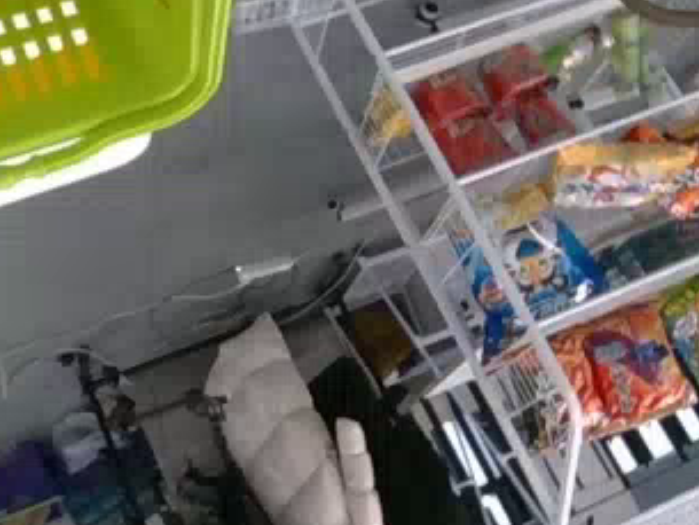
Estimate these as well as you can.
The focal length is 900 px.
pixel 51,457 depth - 4.09 m
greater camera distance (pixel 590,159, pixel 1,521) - Pixel 1,521
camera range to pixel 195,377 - 3.77 m
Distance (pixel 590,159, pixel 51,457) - 3.21 m
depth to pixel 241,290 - 3.53 m
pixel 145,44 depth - 0.44 m
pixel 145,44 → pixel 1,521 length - 4.12 m
